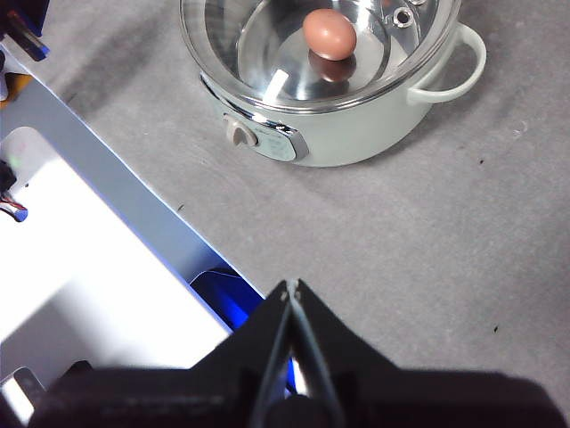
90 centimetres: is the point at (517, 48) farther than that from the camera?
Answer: no
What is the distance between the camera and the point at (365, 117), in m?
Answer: ~0.332 metres
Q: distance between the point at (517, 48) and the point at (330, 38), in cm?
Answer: ~21.9 centimetres
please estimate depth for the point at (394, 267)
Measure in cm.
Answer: ~40.6 centimetres
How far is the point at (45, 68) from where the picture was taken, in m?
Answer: ~0.542 metres
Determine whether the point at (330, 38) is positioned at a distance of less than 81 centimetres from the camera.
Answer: yes
